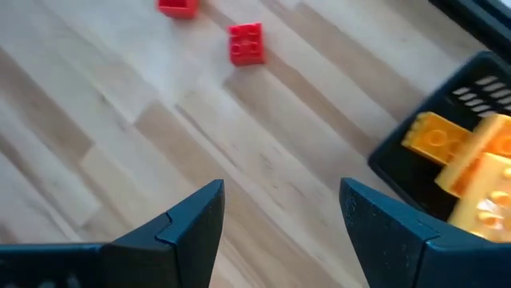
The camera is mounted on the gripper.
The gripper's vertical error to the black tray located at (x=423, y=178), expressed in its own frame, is 5.3cm down.
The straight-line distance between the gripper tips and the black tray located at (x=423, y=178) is 18.5cm.
